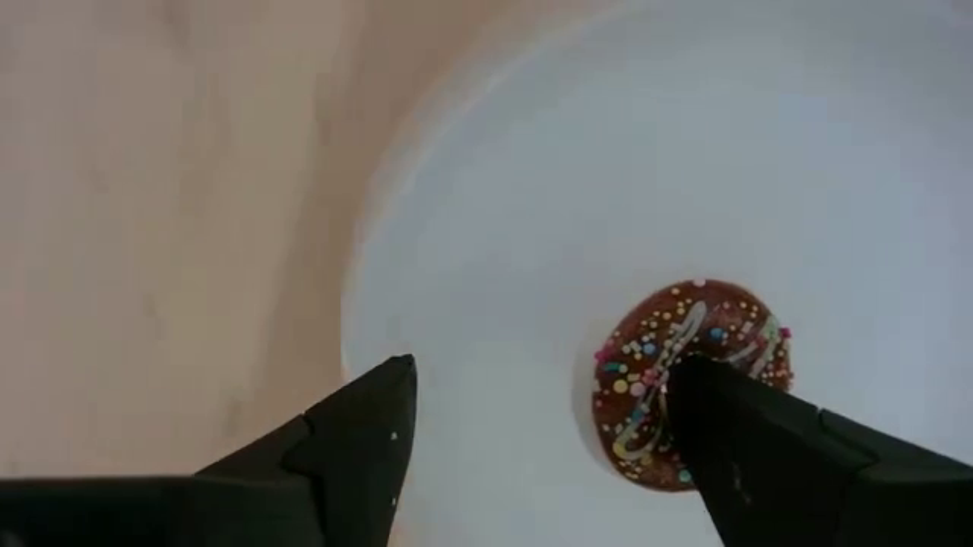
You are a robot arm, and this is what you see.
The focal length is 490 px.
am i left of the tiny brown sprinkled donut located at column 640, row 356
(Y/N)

Y

